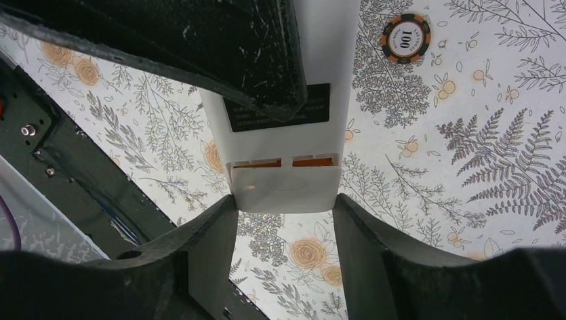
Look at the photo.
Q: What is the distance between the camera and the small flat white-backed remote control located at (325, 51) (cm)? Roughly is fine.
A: 9 cm
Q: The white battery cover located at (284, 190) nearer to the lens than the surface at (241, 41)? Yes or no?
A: no
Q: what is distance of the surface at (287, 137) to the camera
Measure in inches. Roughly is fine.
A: 4 in
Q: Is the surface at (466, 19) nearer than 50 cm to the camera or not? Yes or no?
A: yes
